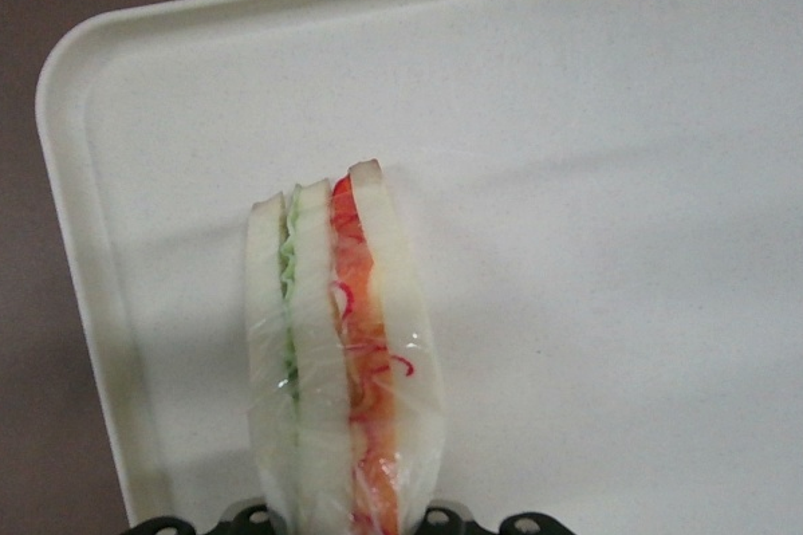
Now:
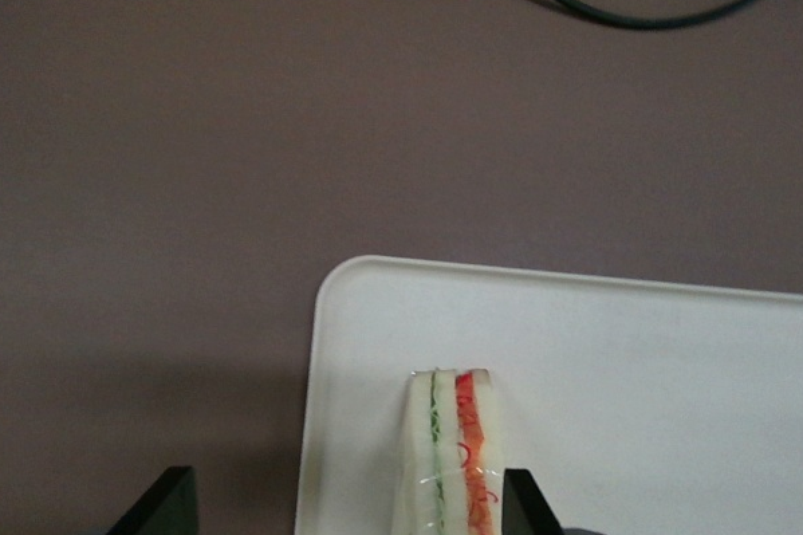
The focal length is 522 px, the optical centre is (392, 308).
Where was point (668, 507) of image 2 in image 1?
[717, 312]
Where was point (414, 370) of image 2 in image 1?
[254, 201]
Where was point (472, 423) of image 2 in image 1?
[354, 245]
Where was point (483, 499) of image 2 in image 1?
[381, 370]
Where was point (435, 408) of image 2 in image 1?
[287, 243]
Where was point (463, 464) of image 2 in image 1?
[340, 317]
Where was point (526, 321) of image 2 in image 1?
[415, 67]
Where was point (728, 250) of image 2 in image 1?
out of view
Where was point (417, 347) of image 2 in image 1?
[245, 162]
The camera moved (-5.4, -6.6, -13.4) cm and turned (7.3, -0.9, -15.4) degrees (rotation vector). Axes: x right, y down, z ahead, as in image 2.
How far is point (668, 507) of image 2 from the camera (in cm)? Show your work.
In image 1: (717, 312)
Lens distortion: small
Corrected for the turn = (717, 312) rotated by (-7.3, 0.9, 15.4) degrees = (713, 469)
Parallax in x = 713 - 668 = 45 px
Pixels from centre = 713 - 392 = 321 px
Depth = (focal length · move right - pixels from centre · move ahead) / parallax = (522 · (-5.4) - 321 · (-13.4)) / 45 = (-2818.8 - (-4301.4)) / 45 = 1482.6 / 45 = 32.9 cm
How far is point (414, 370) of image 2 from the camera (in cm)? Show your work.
In image 1: (254, 201)
Lens distortion: small
Corrected for the turn = (254, 201) rotated by (-7.3, 0.9, 15.4) degrees = (289, 238)
Parallax in y = 238 - 370 = -132 px
Pixels from centre = 238 - 308 = -70 px
Depth = (focal length · move down - pixels from centre · move ahead) / parallax = (522 · (-6.6) - (-70) · (-13.4)) / (-132) = (-3445.2 - 938) / (-132) = -4383.2 / (-132) = 33.2 cm
